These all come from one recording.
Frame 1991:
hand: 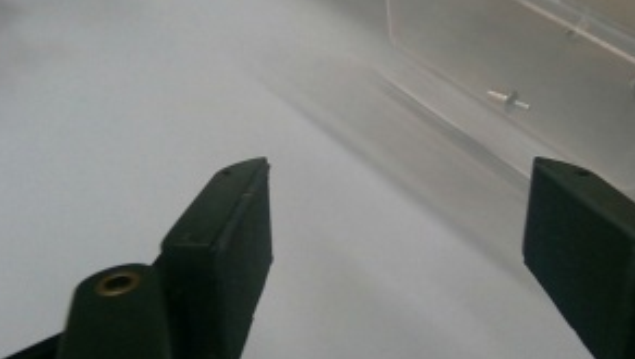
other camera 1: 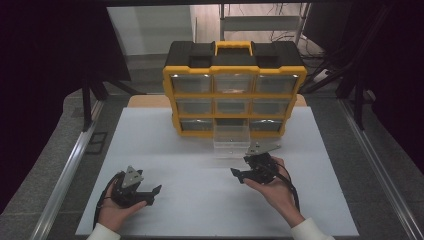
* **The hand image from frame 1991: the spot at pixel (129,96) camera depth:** 242 mm
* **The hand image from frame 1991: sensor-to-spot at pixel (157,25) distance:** 263 mm
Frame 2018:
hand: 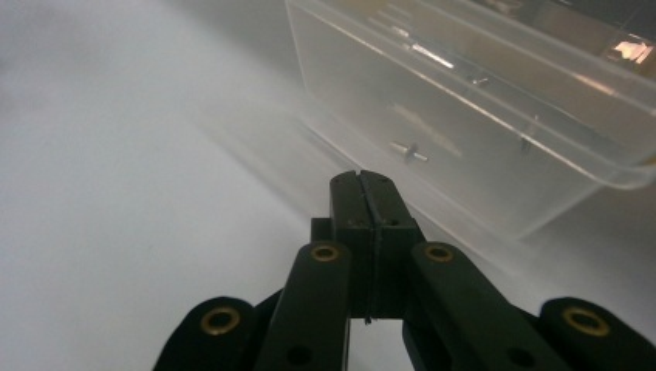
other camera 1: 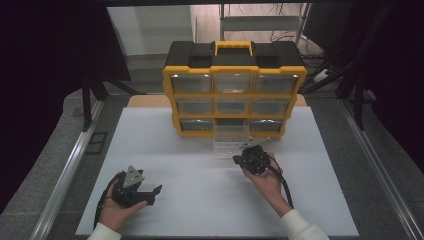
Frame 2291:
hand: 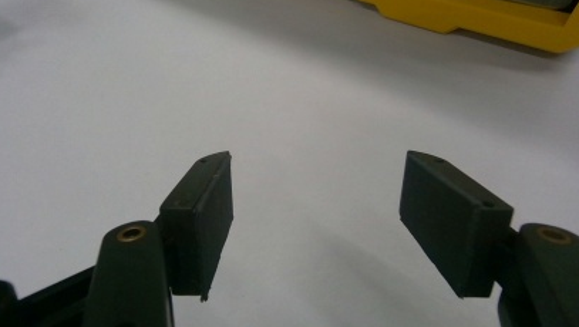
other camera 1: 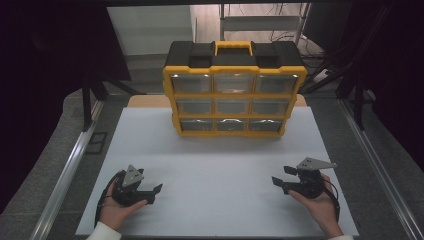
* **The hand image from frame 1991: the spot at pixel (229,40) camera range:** 250 mm
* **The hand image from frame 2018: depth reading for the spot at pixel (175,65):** 214 mm
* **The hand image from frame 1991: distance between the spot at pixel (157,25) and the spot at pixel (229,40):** 45 mm
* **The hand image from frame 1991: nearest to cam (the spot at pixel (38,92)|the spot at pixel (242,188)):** the spot at pixel (242,188)
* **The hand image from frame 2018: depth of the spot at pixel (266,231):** 158 mm
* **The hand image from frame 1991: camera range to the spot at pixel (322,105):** 221 mm
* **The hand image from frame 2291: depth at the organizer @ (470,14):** 200 mm
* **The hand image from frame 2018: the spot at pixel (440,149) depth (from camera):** 172 mm
